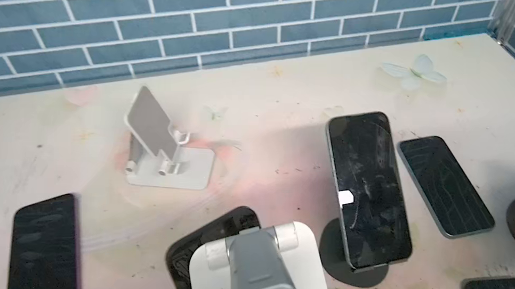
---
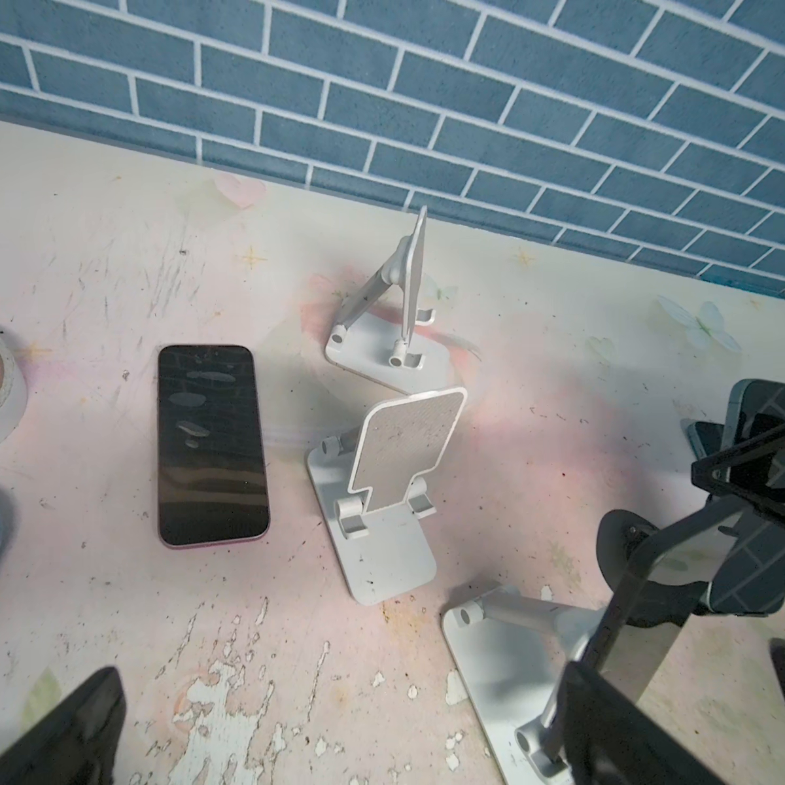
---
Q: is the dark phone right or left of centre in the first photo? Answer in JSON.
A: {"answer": "right"}
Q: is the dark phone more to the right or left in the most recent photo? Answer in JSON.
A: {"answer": "left"}
